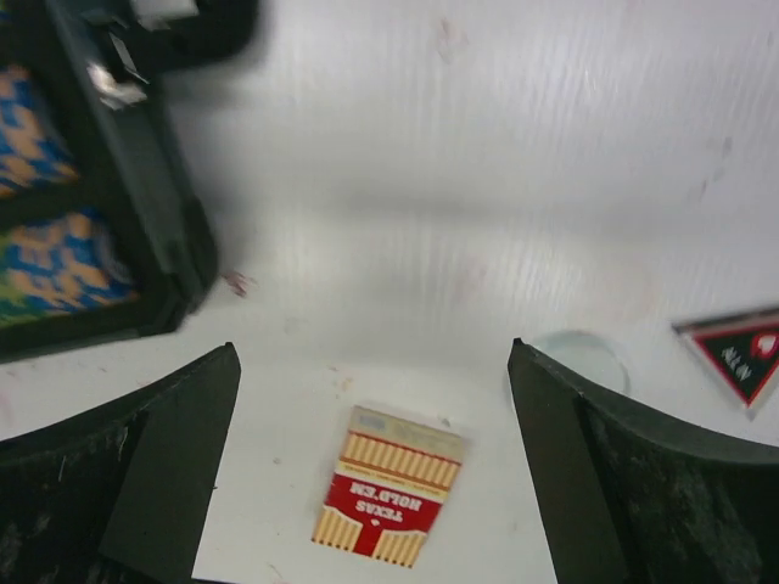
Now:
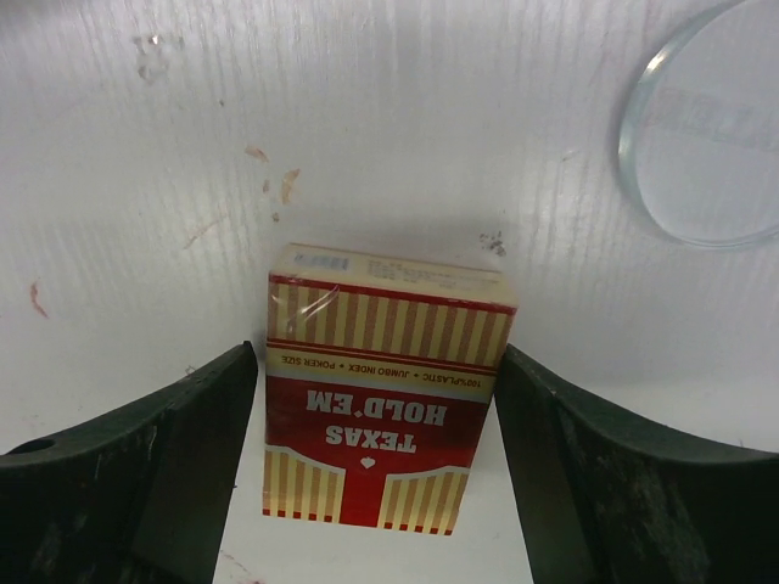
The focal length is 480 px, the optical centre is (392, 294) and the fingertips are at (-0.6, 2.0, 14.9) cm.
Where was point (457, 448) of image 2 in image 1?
[423, 523]
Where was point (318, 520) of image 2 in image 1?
[340, 548]
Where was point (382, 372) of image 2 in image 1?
[392, 480]
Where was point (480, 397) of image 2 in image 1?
[439, 500]
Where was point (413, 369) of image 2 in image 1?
[408, 481]
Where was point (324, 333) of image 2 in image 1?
[368, 458]
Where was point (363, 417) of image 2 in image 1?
[378, 500]
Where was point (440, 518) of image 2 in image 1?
[407, 557]
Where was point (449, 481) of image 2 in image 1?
[416, 538]
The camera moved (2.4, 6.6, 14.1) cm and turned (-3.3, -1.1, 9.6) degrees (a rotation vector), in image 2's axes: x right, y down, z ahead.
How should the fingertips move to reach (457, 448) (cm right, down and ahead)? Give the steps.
Same point in image 1: (423, 523)
Lens distortion: small, but the parallax is too slight for a reliable depth
Depth by eye ≈ 14.6 cm
Right of the camera = (x - centre x) * depth / focal length = (457 - 392) * 14.6 / 480 = 2.0 cm
Down from the camera = (y - centre y) * depth / focal length = (448 - 294) * 14.6 / 480 = 4.7 cm
Offset = (right, down, depth) - fingertips = (2.0, 4.7, 14.6) - (-0.6, 2.0, 14.9) = (2.6, 2.7, -0.3) cm
If I closed now, would that point be between the fingertips? maybe
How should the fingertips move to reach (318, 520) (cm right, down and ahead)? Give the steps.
Same point in image 1: (340, 548)
Lens distortion: small
With the camera's turn undone = (340, 548) rotated by (3.3, 1.1, -9.6) degrees = (390, 518)
Parallax in x = 390 - 318 = 72 px
Pixels from centre = 390 - 392 = -2 px
Depth = (focal length * move right - pixels from centre * move ahead) / parallax = (480 * 2.4 - (-2) * 14.1) / 72 = (1152 - (-28.2)) / 72 = 1180.2 / 72 = 16.4 cm
Right of the camera = (x - centre x) * depth / focal length = (318 - 392) * 16.4 / 480 = -2.5 cm
Down from the camera = (y - centre y) * depth / focal length = (520 - 294) * 16.4 / 480 = 7.7 cm
Offset = (right, down, depth) - fingertips = (-2.5, 7.7, 16.4) - (-0.6, 2.0, 14.9) = (-1.9, 5.7, 1.5) cm
If I closed now, would that point be between the fingertips? no
